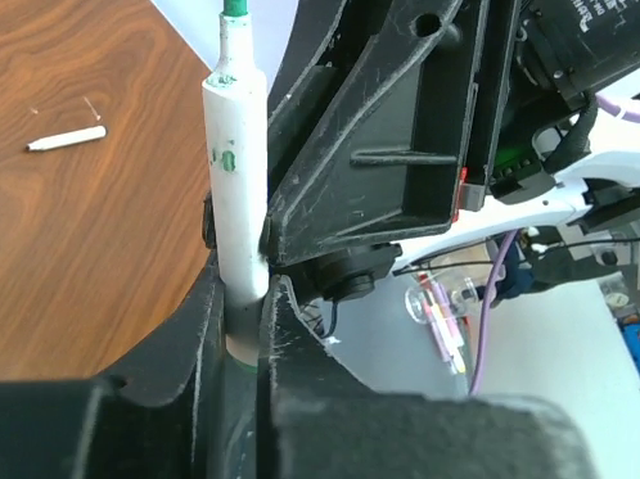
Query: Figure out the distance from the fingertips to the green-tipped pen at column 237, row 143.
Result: 6.3 cm.
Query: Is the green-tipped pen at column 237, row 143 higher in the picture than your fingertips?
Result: Yes.
